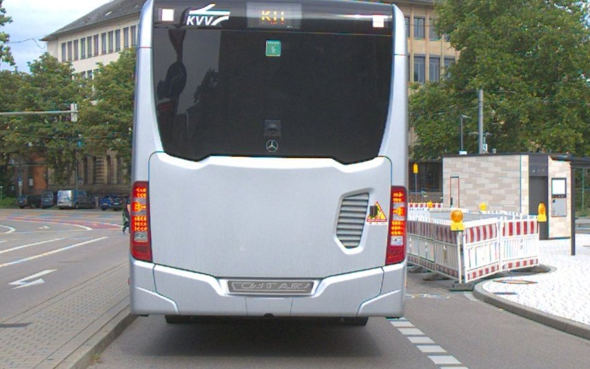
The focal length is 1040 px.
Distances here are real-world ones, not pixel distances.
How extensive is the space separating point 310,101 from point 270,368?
89.4 inches

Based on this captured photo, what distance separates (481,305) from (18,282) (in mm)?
9286

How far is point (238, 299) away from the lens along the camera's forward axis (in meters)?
9.11

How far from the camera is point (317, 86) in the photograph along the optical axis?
9.19 metres

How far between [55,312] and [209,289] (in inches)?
165

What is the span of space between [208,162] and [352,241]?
1427 millimetres

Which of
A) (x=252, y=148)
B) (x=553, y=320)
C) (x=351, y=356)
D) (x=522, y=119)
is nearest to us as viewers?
(x=252, y=148)

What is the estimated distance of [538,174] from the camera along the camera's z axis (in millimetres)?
35289

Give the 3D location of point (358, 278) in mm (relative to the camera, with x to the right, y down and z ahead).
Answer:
(564, 796, 9167)

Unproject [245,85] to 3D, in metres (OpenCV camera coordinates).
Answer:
(-0.43, -0.83, 9.14)

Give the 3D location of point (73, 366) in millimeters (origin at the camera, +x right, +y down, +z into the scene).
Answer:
(-1770, 1389, 8415)

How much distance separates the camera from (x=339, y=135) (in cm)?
916

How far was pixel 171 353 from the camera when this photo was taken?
987 cm

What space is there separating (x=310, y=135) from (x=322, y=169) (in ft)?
1.03

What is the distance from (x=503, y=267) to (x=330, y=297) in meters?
10.8

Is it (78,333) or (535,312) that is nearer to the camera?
(78,333)

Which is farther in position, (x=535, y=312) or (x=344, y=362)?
(x=535, y=312)

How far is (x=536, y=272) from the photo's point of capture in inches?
807

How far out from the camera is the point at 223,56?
9.19 m

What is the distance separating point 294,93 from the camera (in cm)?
916

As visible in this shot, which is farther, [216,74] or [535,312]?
[535,312]

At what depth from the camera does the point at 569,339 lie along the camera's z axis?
36.9 feet

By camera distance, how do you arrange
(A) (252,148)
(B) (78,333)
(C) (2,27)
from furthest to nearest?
(C) (2,27) > (B) (78,333) > (A) (252,148)
